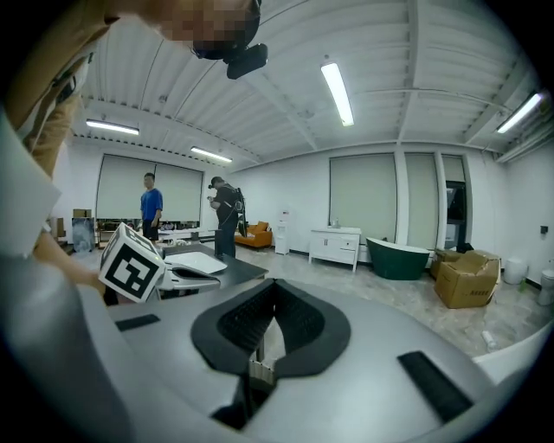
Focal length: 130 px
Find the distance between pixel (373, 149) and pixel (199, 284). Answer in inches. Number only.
142.7
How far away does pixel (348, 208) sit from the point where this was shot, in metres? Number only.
2.841
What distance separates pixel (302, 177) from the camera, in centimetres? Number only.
342.7
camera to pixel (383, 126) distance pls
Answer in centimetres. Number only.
184.4
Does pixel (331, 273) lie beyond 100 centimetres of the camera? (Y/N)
Y.
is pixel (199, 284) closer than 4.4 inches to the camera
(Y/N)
N.
